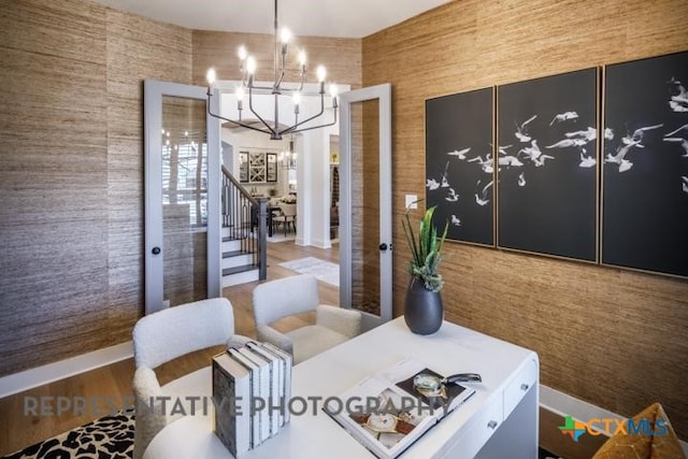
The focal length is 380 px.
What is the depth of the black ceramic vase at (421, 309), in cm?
177.8
